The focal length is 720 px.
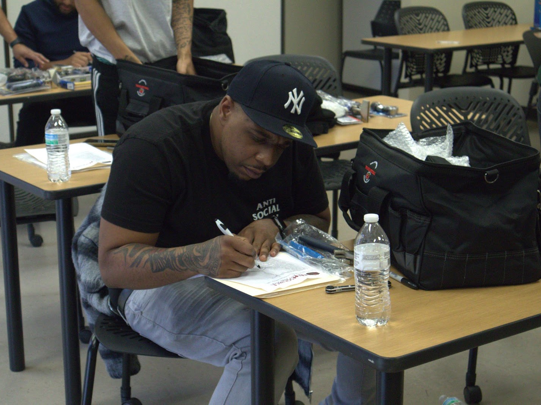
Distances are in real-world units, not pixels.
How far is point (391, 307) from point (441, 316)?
0.32 ft

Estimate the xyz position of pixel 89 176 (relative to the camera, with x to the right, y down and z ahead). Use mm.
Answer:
(-563, -82, 2232)

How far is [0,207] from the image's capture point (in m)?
2.36

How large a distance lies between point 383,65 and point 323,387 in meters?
4.38

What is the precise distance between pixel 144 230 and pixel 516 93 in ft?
20.3

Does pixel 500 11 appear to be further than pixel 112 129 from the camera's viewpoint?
Yes

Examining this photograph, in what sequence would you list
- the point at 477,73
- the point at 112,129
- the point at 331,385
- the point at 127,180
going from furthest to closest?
1. the point at 477,73
2. the point at 112,129
3. the point at 331,385
4. the point at 127,180

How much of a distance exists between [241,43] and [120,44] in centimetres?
350

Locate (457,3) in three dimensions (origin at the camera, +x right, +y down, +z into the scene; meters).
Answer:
(1.88, -2.01, 7.20)

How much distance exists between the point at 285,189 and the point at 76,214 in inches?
81.9

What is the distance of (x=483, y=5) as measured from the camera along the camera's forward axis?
6.65 m

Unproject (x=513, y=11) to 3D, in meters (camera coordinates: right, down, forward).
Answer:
(2.28, -1.80, 6.71)

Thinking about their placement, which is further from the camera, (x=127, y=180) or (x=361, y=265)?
(x=127, y=180)

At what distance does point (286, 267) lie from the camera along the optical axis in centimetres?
155

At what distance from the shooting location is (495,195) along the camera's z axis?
1456 mm

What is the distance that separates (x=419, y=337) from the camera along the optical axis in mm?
1229

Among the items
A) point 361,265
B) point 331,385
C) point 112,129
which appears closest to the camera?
point 361,265

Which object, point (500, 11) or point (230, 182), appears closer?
point (230, 182)

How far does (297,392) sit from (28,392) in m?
0.89

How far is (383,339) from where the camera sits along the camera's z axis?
122 cm

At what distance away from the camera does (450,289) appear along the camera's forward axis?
4.74 ft

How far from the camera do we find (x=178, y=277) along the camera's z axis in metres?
1.55

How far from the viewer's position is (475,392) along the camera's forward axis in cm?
226
